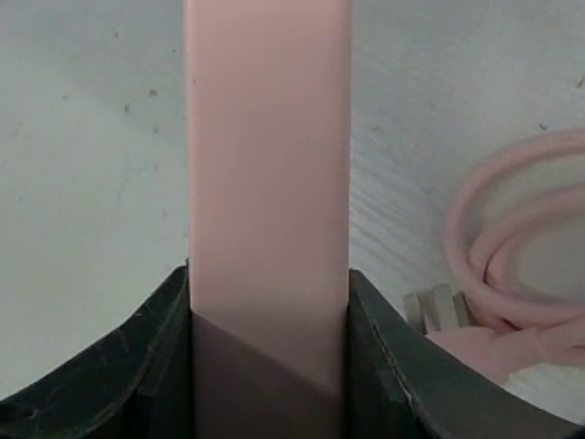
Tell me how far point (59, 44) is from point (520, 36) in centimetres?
20.4

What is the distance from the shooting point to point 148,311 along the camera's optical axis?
116 millimetres

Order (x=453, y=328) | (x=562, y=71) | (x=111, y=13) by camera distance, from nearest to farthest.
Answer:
(x=562, y=71) → (x=453, y=328) → (x=111, y=13)

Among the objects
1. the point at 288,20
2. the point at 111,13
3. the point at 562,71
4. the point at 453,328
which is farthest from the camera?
the point at 111,13

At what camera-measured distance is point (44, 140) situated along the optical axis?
32.4 cm

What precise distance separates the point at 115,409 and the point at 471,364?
0.192 meters

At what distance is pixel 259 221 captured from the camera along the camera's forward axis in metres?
0.112

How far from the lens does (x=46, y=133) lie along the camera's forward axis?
1.061 ft

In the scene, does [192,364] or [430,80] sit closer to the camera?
[192,364]

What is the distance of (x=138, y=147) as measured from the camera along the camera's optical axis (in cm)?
30.1

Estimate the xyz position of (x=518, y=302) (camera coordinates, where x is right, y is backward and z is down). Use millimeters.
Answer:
(77, -237, 28)

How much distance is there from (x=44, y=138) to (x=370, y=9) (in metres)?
0.167

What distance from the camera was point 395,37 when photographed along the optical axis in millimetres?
249

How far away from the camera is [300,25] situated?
108 mm

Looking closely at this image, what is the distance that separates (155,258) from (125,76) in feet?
0.264

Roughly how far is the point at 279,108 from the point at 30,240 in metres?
0.257

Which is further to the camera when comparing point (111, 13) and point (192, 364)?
point (111, 13)

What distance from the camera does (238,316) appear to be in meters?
0.115

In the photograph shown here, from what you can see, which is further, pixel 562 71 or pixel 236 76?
pixel 562 71

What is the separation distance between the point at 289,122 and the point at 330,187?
1.2 centimetres

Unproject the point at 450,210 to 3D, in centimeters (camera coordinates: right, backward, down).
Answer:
(5.5, -24.5, -0.3)

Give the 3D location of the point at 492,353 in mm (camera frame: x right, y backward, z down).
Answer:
(69, -242, 46)

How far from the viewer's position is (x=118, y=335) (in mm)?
103
